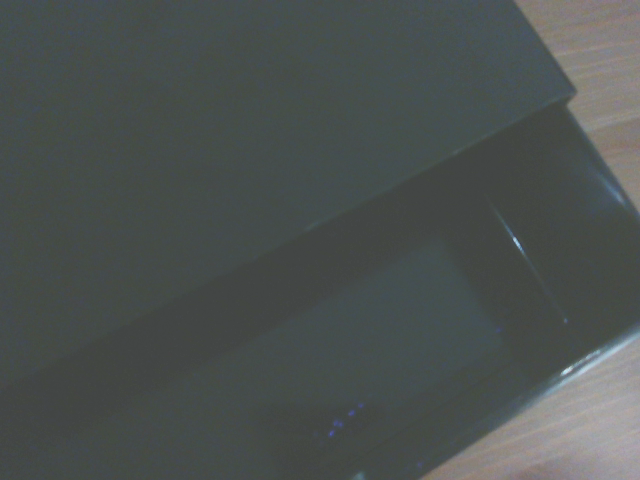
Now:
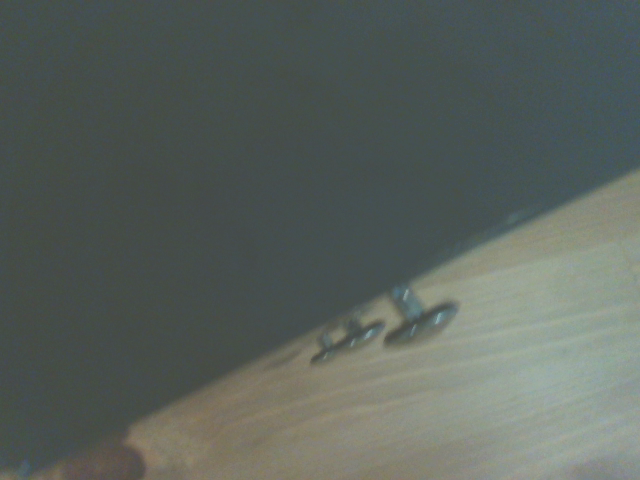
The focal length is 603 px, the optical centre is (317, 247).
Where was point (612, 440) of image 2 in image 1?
[561, 429]
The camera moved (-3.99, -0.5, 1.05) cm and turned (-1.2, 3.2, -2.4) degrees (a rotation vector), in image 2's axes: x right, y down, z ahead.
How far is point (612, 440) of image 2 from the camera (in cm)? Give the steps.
Match in image 1: (561, 429)
Lens distortion: small
With the camera's turn undone = (561, 429) rotated by (1.2, -3.2, 2.4) degrees = (514, 421)
Disparity in x = 514 − 612 = -98 px
Pixels from centre = 514 − 317 = 197 px
Depth = (focal length × move right − pixels from centre × move ahead) ÷ disparity = (603 × (-3.99) − 197 × 1.05) ÷ (-98) = (-2405.97 − 206.85) ÷ (-98) = -2612.82 ÷ (-98) = 26.7 cm
